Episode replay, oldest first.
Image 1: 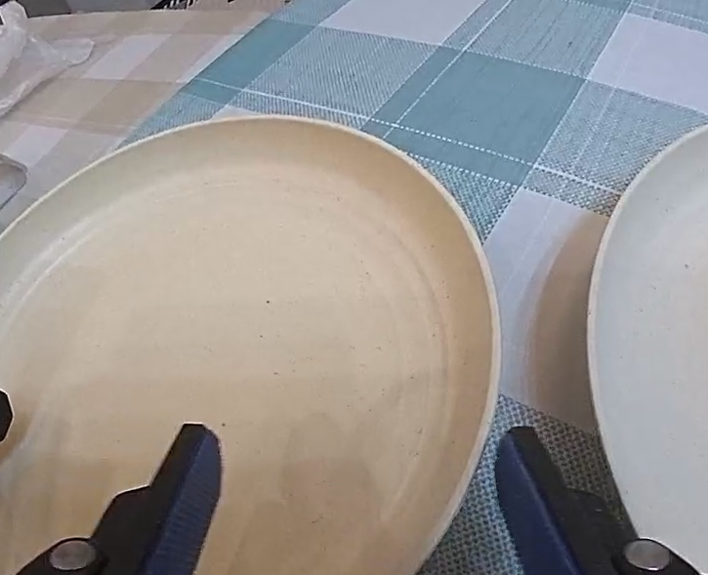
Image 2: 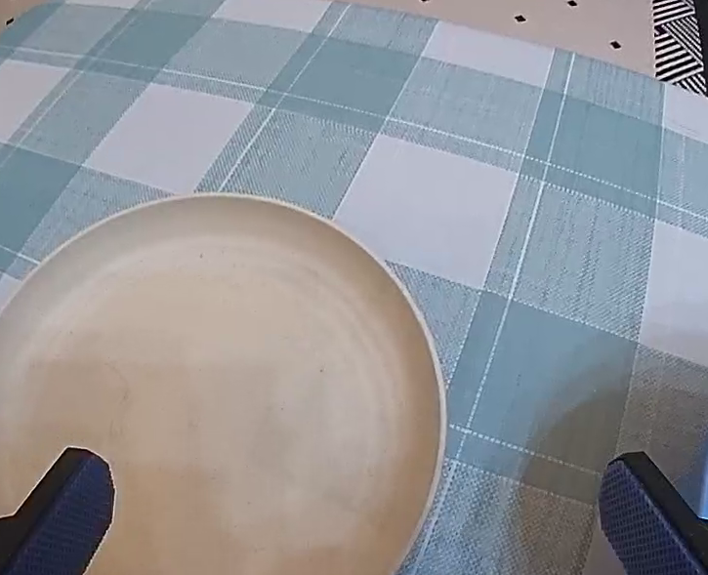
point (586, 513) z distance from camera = 0.236 m
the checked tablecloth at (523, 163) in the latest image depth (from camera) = 0.331 m
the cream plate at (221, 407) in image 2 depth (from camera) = 0.268 m
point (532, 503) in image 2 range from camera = 0.240 m
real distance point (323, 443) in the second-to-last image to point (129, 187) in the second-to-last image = 0.159 m
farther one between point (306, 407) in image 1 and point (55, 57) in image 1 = point (55, 57) in image 1
